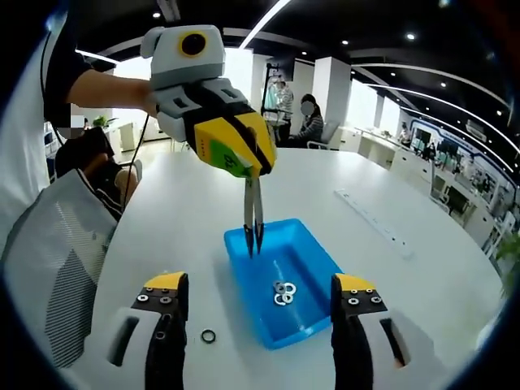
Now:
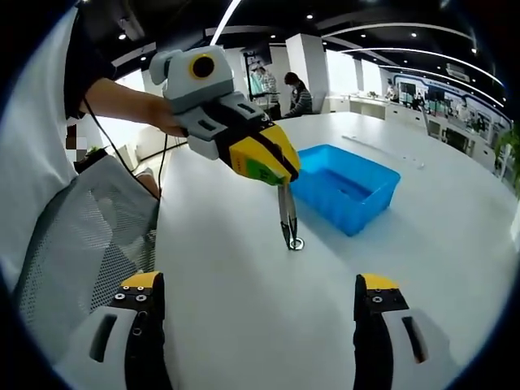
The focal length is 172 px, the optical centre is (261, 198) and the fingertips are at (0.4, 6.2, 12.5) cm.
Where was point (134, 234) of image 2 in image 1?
[87, 255]
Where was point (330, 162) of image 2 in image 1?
[293, 240]
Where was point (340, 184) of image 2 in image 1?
[296, 275]
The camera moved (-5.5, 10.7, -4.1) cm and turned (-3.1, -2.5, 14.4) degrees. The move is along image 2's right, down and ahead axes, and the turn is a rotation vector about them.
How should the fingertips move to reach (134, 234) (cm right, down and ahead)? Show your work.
Match in image 1: (87, 255)
Lens distortion: too large to triangulate
Depth ≈ 22.5 cm
Right of the camera ≈ -21.2 cm
Down from the camera ≈ 5.9 cm
Offset = (right, down, depth) − fingertips = (-21.2, 5.9, 22.5) − (0.4, 6.2, 12.5) = (-21.6, -0.3, 10.0) cm
Would the fingertips close on that exact spot? no
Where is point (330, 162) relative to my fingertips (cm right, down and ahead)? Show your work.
Match in image 1: (293, 240)
Lens distortion: too large to triangulate
Depth ≈ 31.2 cm
Right of the camera ≈ 13.4 cm
Down from the camera ≈ -7.2 cm
Offset = (right, down, depth) − fingertips = (13.4, -7.2, 31.2) − (0.4, 6.2, 12.5) = (13.0, -13.4, 18.7) cm
Would the fingertips close on that exact spot? no
